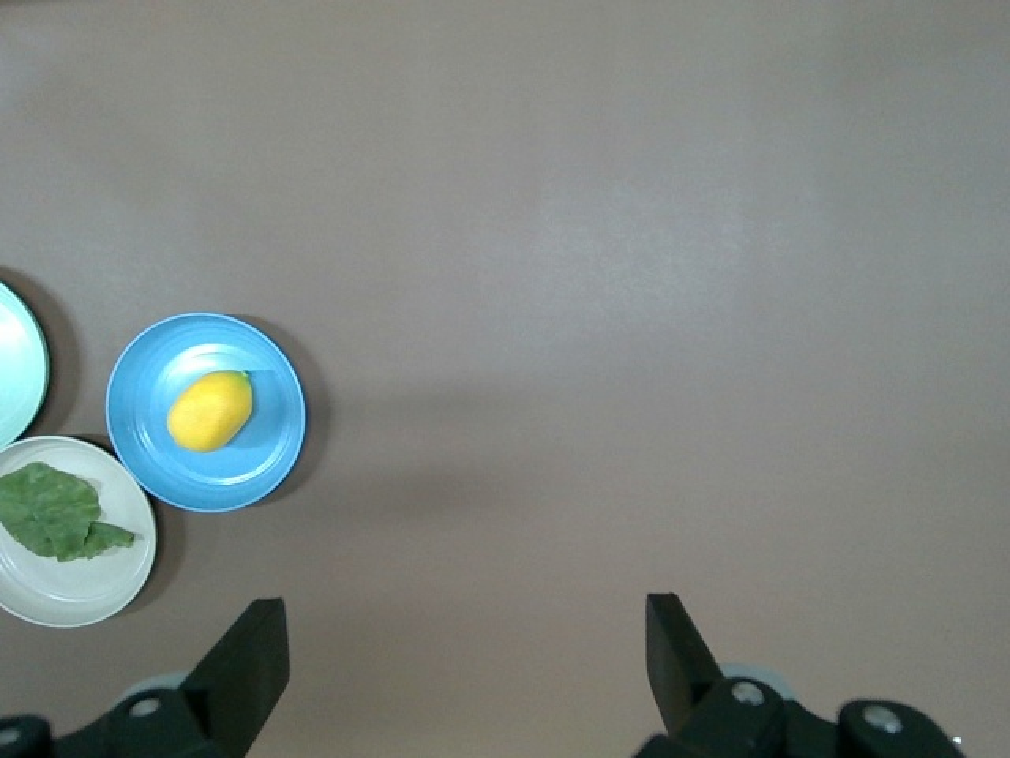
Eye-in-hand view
Please work out how wide the blue plate near (x=187, y=346) is. Spell it out.

One hundred ninety-six millimetres.

How wide is the lemon from the gripper's point of view? Spell it out.

Sixty millimetres.

Whats the length of the lemon
Spell it out.

Eighty-six millimetres.

Tell me the distance from the viewpoint to the blue plate near (x=187, y=346). Spell it out.

Six hundred six millimetres.

Along the viewing direction, how far away is the lemon? Spell it out.

Five hundred fifty-six millimetres.

I'd like the distance from the camera to the lettuce. Spell it out.

Six hundred sixteen millimetres.

